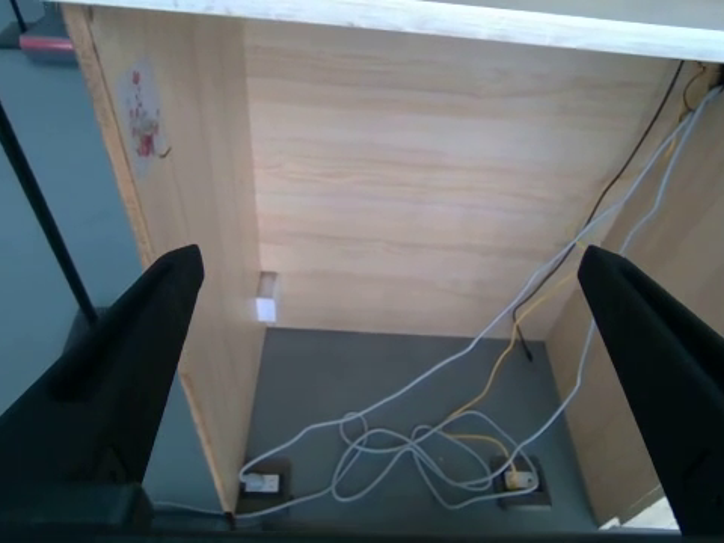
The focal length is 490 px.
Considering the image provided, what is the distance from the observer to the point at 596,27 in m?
0.289

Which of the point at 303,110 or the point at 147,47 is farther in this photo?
the point at 303,110

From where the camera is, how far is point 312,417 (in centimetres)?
110.2

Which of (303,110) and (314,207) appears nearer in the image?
(303,110)

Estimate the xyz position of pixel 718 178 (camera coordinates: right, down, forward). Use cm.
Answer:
(54.4, -14.1, 78.0)

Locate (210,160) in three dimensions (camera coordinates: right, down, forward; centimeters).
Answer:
(-18.0, -13.1, 60.5)

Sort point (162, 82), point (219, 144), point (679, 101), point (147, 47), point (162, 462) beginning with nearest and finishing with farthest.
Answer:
point (147, 47)
point (162, 82)
point (219, 144)
point (679, 101)
point (162, 462)

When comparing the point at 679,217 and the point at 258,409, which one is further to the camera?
the point at 258,409

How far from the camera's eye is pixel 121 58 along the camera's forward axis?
35.3 centimetres

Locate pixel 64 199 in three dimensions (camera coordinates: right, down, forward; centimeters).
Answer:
(-85.6, -20.5, 145.9)

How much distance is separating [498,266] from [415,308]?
8.59 inches

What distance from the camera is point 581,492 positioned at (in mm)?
1061

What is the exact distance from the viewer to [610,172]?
0.945 m

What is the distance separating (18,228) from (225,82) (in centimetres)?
100.1

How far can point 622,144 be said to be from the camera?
2.956 ft

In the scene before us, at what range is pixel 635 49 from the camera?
29.9 centimetres

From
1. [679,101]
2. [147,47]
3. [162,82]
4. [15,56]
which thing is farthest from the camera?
[15,56]

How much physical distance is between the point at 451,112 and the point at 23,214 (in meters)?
1.187

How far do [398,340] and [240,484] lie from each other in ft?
1.602

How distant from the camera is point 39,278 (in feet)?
4.086

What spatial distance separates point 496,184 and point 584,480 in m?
0.654

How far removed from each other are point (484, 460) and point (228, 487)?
53.5 centimetres

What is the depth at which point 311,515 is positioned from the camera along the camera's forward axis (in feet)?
3.230
